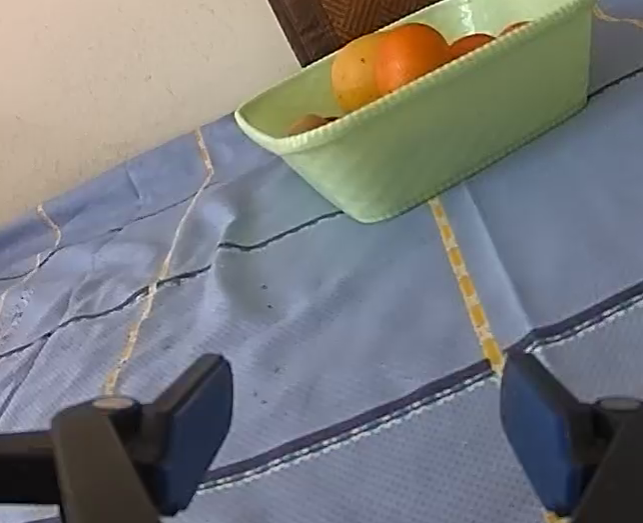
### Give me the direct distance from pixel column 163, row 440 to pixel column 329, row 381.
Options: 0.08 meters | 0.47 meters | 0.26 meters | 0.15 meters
0.15 meters

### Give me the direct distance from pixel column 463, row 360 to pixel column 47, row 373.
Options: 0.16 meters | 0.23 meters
0.23 meters

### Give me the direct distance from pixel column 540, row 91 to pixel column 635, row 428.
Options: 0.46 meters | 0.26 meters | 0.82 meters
0.26 meters

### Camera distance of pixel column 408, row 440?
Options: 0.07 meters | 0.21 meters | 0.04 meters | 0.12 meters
0.21 meters

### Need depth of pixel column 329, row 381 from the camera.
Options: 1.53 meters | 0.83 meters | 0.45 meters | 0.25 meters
0.25 meters

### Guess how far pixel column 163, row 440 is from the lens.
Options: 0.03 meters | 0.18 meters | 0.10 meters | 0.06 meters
0.10 meters

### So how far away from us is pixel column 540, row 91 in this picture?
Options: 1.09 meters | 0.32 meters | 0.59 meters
0.32 meters

